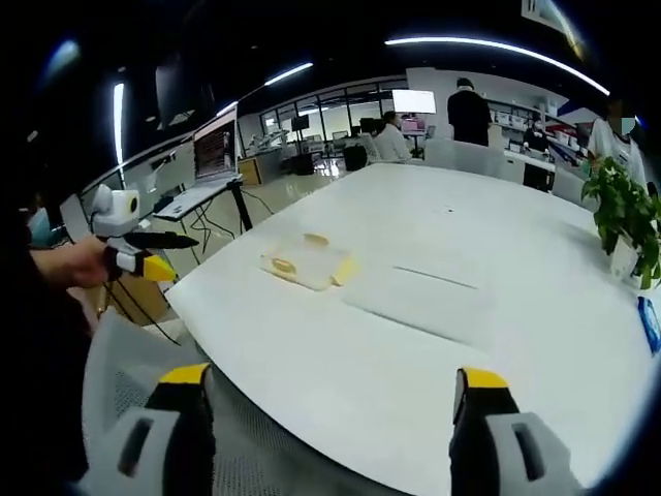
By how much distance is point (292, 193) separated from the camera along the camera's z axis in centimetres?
329.5

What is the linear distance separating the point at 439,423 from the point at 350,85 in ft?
19.73

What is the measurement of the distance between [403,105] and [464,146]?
207.3 cm

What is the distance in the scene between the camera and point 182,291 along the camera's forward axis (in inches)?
16.29

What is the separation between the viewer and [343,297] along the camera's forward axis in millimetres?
331

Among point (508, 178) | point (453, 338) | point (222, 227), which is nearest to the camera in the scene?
point (453, 338)

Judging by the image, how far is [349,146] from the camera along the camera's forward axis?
4.30 metres

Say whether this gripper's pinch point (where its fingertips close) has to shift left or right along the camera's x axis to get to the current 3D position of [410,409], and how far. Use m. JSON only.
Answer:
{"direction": "right", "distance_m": 0.070}

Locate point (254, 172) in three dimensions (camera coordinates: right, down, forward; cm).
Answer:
(-158.9, -196.9, 407.5)

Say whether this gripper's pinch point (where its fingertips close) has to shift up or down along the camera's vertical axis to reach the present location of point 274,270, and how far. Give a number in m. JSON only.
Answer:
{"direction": "up", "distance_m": 0.047}

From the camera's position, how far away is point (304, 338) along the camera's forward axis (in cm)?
27.8

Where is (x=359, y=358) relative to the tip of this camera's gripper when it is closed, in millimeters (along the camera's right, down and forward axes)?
(24, 54, 114)

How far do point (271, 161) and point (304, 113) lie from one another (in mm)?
1849

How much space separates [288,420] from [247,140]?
6.05m

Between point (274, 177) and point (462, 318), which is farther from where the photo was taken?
point (274, 177)

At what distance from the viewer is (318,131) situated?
4.79 m

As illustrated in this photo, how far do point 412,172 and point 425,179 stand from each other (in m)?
0.14

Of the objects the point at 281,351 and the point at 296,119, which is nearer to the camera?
the point at 281,351

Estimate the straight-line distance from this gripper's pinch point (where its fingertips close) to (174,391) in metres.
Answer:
0.10

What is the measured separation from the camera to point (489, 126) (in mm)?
1468

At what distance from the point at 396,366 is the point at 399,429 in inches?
3.02

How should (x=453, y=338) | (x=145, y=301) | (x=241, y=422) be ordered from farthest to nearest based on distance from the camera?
(x=145, y=301), (x=453, y=338), (x=241, y=422)

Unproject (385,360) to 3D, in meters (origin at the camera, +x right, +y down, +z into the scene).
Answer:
(0.064, 0.110, 0.232)

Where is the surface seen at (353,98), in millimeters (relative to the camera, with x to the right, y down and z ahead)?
(577, -4148, 4211)

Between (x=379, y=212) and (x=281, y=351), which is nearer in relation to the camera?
(x=281, y=351)

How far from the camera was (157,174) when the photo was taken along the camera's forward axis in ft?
12.55

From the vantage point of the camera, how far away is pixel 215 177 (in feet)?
2.13
